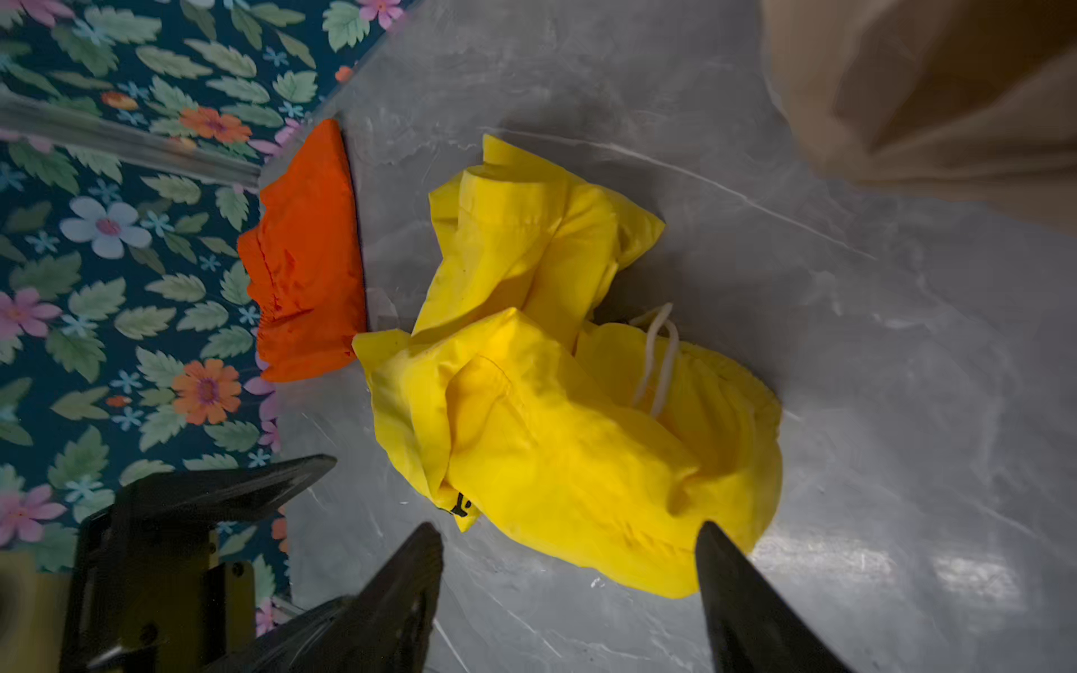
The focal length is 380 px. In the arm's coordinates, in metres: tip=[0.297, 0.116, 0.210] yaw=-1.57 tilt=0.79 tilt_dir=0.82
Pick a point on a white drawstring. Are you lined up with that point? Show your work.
White drawstring: at (662, 386)
Spot straight below the gripper: (662, 466)
Gap right in the picture ≈ -0.013 m
Gap up in the picture ≈ 0.025 m
Picture right, in the arm's axes = (cos(yaw), sin(yaw)) = (cos(-1.57), sin(-1.57)) = (0.001, -1.000)
Picture up, in the arm's axes = (-sin(yaw), cos(yaw)) = (1.000, 0.001)
Move = gap right × picture right + gap up × picture up = -0.013 × (0.001, -1.000) + 0.025 × (1.000, 0.001) = (0.025, 0.013) m
Target = tip + move = (0.297, 0.116) + (0.025, 0.013) = (0.322, 0.129) m
Distance to move = √(0.025² + 0.013²) = 0.028 m
Lined up (within 0.02 m)? 0.028 ≥ 0.02, so no
